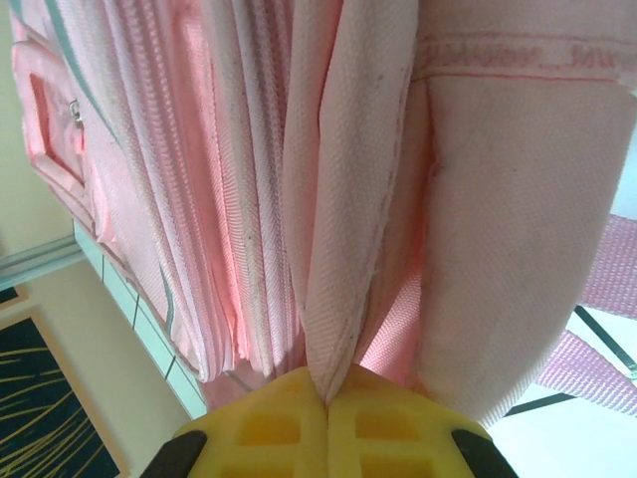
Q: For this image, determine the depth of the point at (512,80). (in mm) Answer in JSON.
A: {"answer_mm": 74}
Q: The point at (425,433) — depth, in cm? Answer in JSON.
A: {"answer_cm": 6.2}
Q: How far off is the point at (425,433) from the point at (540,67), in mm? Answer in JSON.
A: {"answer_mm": 68}
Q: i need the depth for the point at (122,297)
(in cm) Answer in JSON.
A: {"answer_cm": 61.9}
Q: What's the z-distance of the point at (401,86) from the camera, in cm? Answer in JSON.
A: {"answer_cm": 6.6}
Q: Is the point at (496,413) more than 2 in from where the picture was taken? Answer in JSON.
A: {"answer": true}
